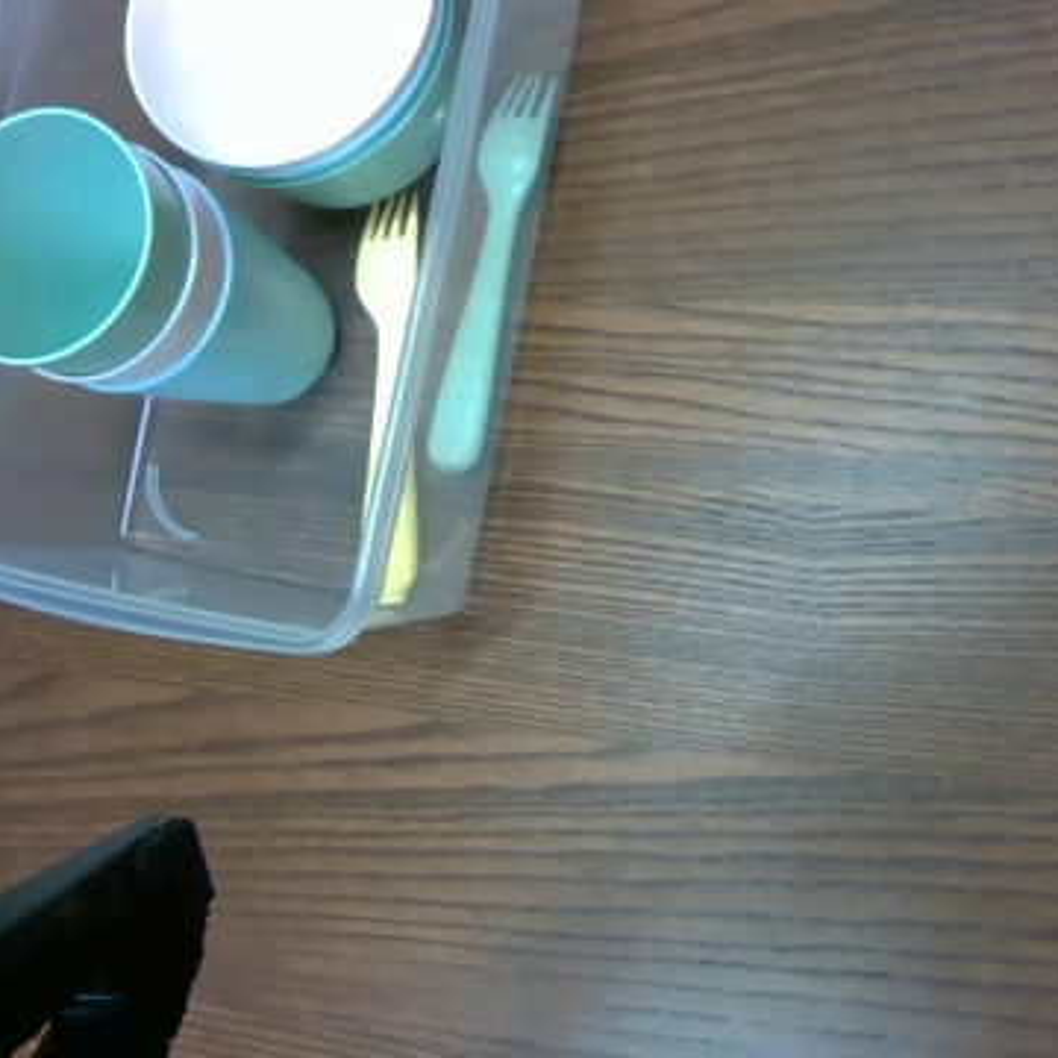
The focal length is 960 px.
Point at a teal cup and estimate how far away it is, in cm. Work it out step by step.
Pixel: (54, 236)
Endpoints: (18, 365), (99, 123)
Size in pixels = sqrt((99 - 18)^2 + (365 - 123)^2) = 255 px
Actual size: about 7.5 cm
Depth = focal length * actual size / size in pixels = 960 * 7.5 / 255 = 28.2 cm
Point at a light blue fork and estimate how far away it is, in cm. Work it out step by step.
Pixel: (512, 151)
Endpoints: (448, 472), (527, 74)
Size in pixels = sqrt((527 - 448)^2 + (472 - 74)^2) = 406 px
Actual size: about 13.6 cm
Depth = focal length * actual size / size in pixels = 960 * 13.6 / 406 = 32.2 cm
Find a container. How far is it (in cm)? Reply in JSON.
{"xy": [177, 518], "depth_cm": 39.5}
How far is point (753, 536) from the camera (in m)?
0.342
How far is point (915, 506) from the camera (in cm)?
33.1
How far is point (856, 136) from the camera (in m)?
0.348
